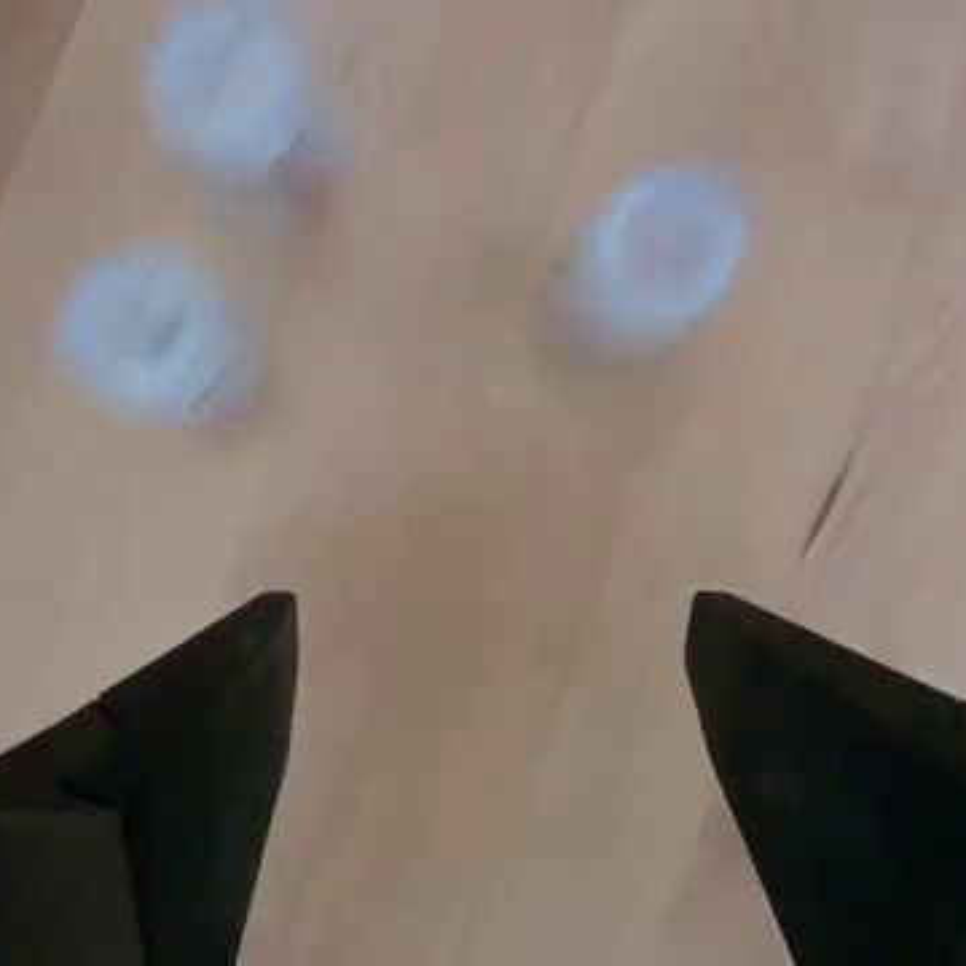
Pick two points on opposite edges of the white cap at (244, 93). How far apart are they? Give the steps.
Actual size ≈ 3.3 cm
Edges: (148, 93), (309, 93)
Apparent size = 309 − 148 = 161 px
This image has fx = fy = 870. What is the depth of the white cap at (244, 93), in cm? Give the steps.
Distance from the camera = focal length × actual size ÷ apparent size = 870 × 3.3 ÷ 161 = 17.8 cm
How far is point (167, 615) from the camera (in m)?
0.228
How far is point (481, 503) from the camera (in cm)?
23.7
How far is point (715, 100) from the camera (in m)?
0.250
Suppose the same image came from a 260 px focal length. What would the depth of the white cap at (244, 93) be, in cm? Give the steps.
Distance from the camera = focal length × actual size ÷ apparent size = 260 × 3.3 ÷ 161 = 5.3 cm
